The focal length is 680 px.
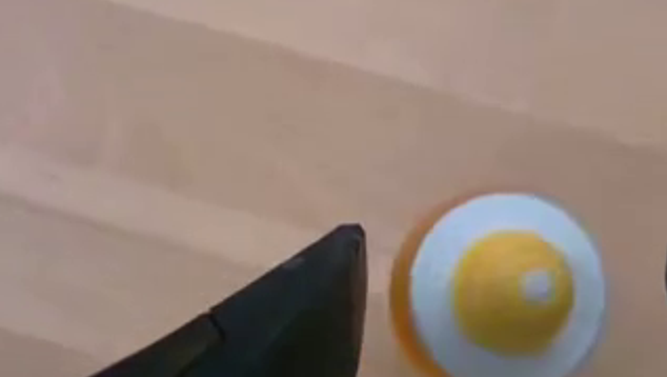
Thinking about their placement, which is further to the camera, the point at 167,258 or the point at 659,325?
the point at 167,258

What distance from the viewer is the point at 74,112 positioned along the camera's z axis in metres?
0.201

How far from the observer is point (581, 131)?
0.172 meters

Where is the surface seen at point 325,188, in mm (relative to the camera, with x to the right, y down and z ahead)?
(-1, 0, 183)

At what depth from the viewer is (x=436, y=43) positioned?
0.600 ft

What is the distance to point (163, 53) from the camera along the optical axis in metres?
0.198

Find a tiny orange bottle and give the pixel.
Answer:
[508, 293]

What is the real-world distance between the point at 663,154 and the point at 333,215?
8.9 cm

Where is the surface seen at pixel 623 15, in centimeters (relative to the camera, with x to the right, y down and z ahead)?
(8.0, -4.8, 17.5)

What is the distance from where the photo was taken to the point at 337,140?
184mm

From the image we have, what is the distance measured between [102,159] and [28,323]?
1.79 inches

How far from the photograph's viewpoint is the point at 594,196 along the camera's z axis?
0.170m

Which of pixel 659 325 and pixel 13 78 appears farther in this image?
pixel 13 78

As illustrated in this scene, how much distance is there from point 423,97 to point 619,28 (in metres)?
0.058

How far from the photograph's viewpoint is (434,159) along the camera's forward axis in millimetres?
179

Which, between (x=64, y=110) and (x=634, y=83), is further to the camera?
(x=64, y=110)

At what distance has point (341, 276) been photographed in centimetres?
8.8
